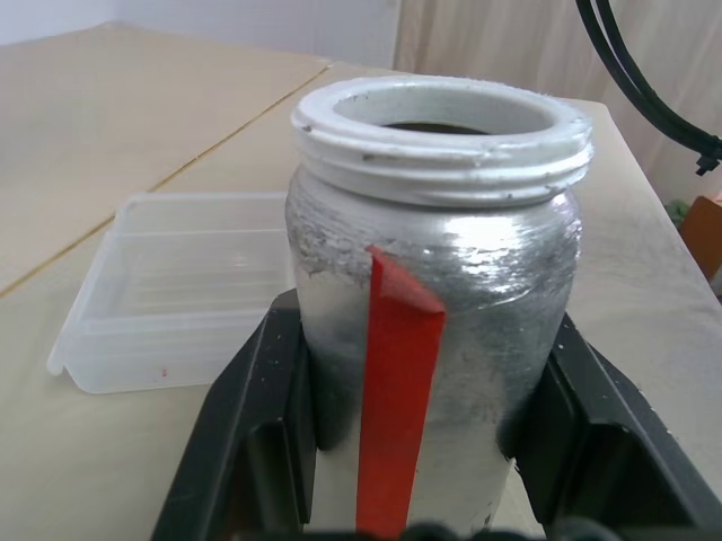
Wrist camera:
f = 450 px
### Is the spot at pixel [703, 291] more in the foreground than the spot at pixel [445, 363]? Yes or no?
no

### Find the distance between the spot at pixel [526, 339] and the camera. Report lengths in mm. Answer in a sentence.
Along the camera's viewing axis, the spot at pixel [526, 339] is 61 mm out.

### How far into the scene is the spot at pixel [304, 232], counting from the camera, in mm? Answer in a sentence.
From the lens, the spot at pixel [304, 232] is about 62 mm away.

### How far is the spot at pixel [492, 360] from where the picture was taken, in mm? Answer in a sentence.
The depth of the spot at pixel [492, 360] is 60 mm.

### Give me the depth of the spot at pixel [389, 511]. Report lengths in mm. Answer in a sentence.
Along the camera's viewing axis, the spot at pixel [389, 511] is 72 mm out.

### In three-dimensional space, how far apart are the spot at pixel [304, 232] and the spot at pixel [359, 453], in mm? Answer in a sentence.
The spot at pixel [304, 232] and the spot at pixel [359, 453] sit about 35 mm from each other.

### Depth reading at the spot at pixel [359, 453], in mm? Answer in a sentence.
The distance between the lens and the spot at pixel [359, 453] is 68 mm.

